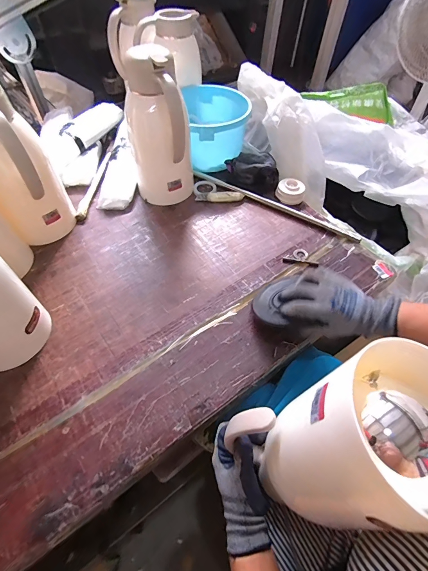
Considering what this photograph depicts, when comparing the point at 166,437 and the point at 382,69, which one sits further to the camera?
the point at 382,69

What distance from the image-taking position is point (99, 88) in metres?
1.977

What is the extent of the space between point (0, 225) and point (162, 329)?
1.163 ft

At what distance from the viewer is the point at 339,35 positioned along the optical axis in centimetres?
185.7

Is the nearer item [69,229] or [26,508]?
[26,508]

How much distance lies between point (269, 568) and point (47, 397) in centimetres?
36.8

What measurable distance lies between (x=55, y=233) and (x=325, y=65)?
2.082 m

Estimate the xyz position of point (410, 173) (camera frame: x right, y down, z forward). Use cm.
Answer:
(47.4, -26.9, 75.2)

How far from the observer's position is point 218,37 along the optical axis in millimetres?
2188

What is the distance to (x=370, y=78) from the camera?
7.371 feet

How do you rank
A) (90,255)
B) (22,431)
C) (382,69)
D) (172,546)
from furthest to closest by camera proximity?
(382,69) > (172,546) > (90,255) > (22,431)

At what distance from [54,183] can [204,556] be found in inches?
38.64

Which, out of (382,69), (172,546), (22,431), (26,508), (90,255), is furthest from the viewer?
(382,69)

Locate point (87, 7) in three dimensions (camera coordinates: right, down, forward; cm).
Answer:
(-68.0, -148.7, 167.2)

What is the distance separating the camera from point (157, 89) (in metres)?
0.550

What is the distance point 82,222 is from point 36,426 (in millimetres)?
417

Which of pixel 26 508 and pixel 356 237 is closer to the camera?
pixel 26 508

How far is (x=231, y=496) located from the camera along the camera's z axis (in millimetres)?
399

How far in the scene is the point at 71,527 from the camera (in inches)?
14.82

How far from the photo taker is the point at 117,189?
0.724 m

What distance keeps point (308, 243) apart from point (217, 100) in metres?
0.476

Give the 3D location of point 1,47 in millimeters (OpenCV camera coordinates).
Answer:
(-585, -656, 860)

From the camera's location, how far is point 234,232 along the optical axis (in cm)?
67.6
